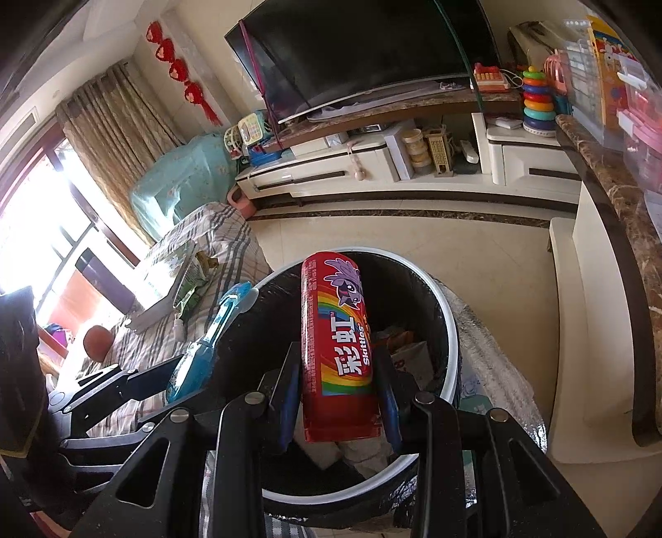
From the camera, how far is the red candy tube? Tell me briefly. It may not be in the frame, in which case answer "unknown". 3.9 inches.
